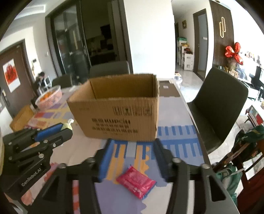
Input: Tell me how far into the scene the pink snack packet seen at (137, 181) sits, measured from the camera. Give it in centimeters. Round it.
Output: Around 19 cm.
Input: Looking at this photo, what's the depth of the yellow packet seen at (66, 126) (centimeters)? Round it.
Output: I'd estimate 13 cm.
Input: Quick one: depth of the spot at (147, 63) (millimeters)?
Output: Looks like 1264 mm.
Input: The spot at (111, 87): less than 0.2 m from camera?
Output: No
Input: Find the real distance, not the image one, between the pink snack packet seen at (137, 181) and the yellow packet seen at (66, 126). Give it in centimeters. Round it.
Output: They're about 18 cm apart.
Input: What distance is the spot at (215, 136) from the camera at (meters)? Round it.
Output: I'd estimate 0.48 m.
